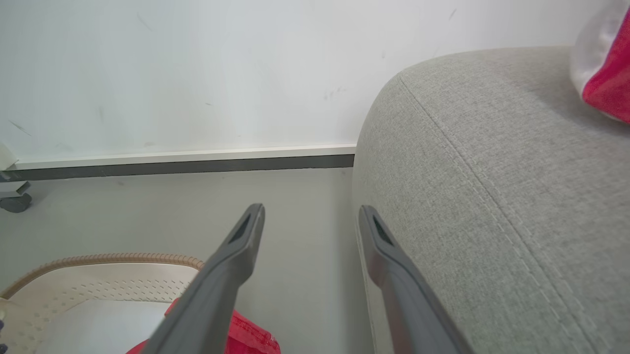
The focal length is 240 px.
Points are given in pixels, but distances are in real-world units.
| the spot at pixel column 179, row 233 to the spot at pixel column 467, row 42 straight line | 732 millimeters |
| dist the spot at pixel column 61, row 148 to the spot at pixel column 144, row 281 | 609 millimeters |
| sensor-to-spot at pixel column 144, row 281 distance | 344 millimeters |
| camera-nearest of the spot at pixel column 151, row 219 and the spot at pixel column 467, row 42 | the spot at pixel column 467, row 42 |
